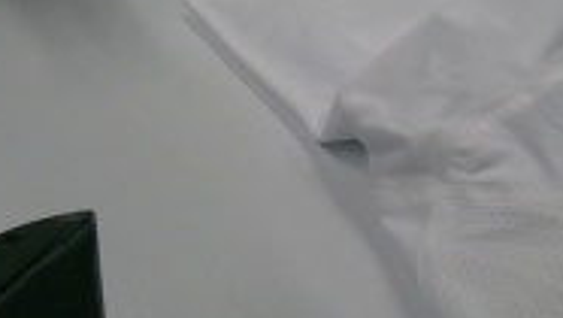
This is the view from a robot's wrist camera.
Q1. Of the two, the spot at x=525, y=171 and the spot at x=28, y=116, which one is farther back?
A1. the spot at x=28, y=116

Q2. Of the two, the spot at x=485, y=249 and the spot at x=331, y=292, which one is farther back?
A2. the spot at x=331, y=292

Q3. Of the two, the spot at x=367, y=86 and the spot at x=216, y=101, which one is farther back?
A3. the spot at x=216, y=101

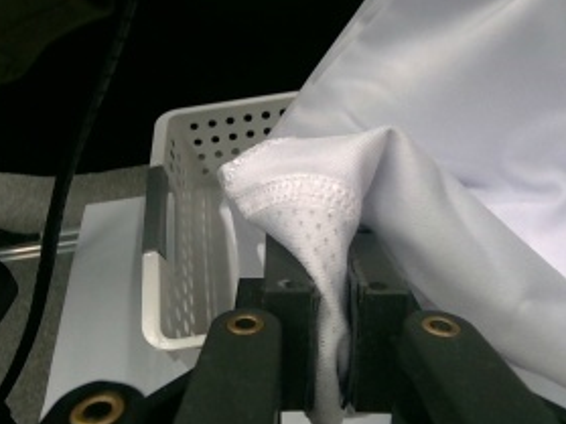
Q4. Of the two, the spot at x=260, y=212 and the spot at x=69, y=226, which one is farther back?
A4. the spot at x=69, y=226

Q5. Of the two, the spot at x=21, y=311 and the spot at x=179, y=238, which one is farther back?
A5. the spot at x=21, y=311

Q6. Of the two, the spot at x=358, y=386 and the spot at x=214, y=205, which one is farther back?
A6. the spot at x=214, y=205

